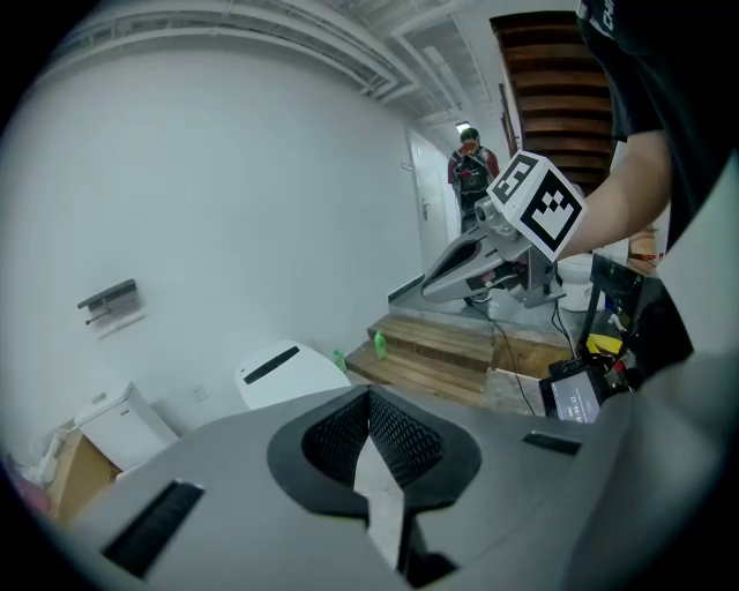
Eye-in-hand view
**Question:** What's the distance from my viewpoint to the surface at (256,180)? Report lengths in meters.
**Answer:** From the viewpoint of this photo, the surface at (256,180) is 0.752 m away.

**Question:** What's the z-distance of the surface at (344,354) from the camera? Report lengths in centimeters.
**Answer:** From the viewpoint of this photo, the surface at (344,354) is 139.5 cm away.

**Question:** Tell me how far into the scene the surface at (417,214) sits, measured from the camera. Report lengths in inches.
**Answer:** The camera is separated from the surface at (417,214) by 81.8 in.

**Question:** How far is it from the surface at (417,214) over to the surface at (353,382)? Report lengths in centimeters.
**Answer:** The actual distance between the surface at (417,214) and the surface at (353,382) is close to 202.9 cm.

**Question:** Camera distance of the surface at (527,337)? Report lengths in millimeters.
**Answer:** Relative to the camera, the surface at (527,337) sits at a depth of 915 mm.

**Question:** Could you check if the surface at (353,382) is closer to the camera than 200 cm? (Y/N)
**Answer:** Y

